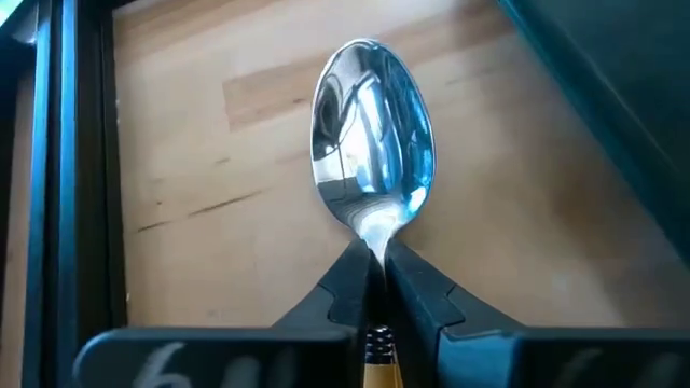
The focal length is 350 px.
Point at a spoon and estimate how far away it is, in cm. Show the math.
Pixel: (372, 138)
Edges: (312, 152), (435, 152)
Apparent span = 435 − 312 = 123 px
True span ≈ 4.2 cm
Distance = focal length × true span / apparent span = 350 × 4.2 / 123 = 12.0 cm
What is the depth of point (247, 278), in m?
0.123
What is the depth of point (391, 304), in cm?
8.9
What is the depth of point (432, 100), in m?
0.128
